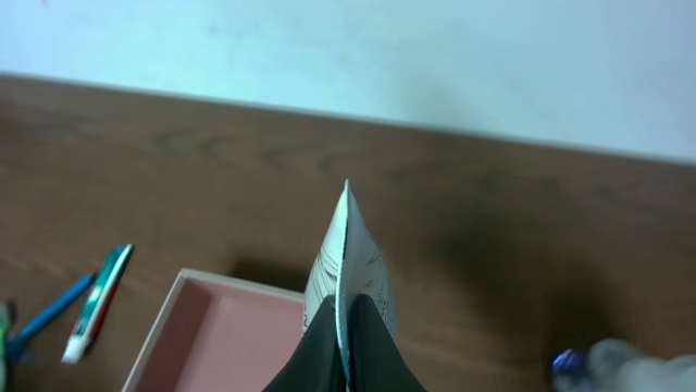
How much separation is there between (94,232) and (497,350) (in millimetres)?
565

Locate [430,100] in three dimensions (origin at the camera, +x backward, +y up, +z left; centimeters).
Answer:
(-52.0, 13.8, -12.6)

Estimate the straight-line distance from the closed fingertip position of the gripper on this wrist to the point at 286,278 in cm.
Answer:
37.9

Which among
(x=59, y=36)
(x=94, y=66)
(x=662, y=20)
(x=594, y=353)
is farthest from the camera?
(x=94, y=66)

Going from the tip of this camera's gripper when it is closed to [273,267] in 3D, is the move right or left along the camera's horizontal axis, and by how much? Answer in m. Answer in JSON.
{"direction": "left", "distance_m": 0.094}

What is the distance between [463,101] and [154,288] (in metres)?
0.495

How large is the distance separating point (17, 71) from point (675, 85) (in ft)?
3.583

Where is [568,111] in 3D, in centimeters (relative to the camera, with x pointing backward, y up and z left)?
(-47.8, 11.3, -30.5)

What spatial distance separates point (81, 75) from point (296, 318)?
628 mm

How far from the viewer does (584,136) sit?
0.509 metres

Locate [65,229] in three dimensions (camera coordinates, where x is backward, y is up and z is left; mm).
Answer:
(-516, -51, 412)

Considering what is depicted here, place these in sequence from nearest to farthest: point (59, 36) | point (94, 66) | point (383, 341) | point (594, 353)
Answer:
point (383, 341)
point (594, 353)
point (59, 36)
point (94, 66)

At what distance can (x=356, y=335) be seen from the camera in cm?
7.0

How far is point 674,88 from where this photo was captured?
0.416 meters

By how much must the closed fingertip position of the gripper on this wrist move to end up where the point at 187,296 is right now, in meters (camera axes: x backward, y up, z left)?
(-0.291, -0.077, 0.172)

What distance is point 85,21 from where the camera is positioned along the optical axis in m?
0.544

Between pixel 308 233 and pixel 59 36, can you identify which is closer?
pixel 308 233

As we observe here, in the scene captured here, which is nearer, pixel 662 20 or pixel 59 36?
pixel 662 20

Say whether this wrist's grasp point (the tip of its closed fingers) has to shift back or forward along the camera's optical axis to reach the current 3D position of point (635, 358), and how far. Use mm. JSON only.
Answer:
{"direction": "forward", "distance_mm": 196}

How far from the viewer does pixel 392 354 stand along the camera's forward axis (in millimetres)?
63

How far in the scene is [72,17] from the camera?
54.3cm

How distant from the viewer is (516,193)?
0.505 m

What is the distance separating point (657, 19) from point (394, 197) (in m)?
0.345

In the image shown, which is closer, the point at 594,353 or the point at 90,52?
the point at 594,353

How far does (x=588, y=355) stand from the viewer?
31.2 cm

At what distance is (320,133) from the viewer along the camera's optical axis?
58.4 centimetres

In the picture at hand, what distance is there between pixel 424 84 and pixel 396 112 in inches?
2.90
